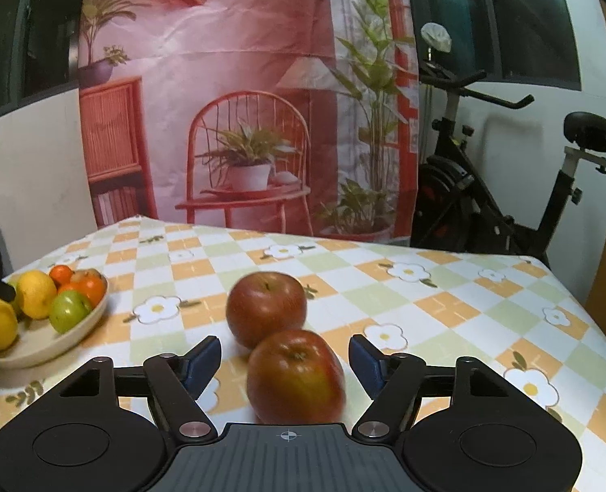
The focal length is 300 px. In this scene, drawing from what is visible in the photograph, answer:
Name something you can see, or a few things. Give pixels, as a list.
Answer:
- bowl (42, 347)

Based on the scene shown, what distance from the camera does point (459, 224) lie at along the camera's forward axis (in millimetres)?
1133

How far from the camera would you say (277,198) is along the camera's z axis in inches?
40.03

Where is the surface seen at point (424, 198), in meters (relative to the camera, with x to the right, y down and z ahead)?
(0.544, -0.220, 1.271)

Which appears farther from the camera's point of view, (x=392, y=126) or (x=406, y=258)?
(x=392, y=126)

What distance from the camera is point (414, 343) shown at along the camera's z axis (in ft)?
0.78

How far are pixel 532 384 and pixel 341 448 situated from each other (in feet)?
0.73

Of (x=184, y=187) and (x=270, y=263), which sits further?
(x=184, y=187)

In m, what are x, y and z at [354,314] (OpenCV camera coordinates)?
(0.050, 0.065, 0.283)

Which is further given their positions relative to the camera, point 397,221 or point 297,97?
point 397,221

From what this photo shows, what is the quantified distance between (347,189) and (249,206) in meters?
0.38

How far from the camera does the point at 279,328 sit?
0.21 meters

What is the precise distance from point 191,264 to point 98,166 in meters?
0.63

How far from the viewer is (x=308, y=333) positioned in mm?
168

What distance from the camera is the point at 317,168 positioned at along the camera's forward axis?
1.04 metres

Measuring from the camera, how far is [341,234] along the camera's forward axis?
1165 mm

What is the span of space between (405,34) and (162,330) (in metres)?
1.31

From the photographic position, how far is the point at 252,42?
79.9cm
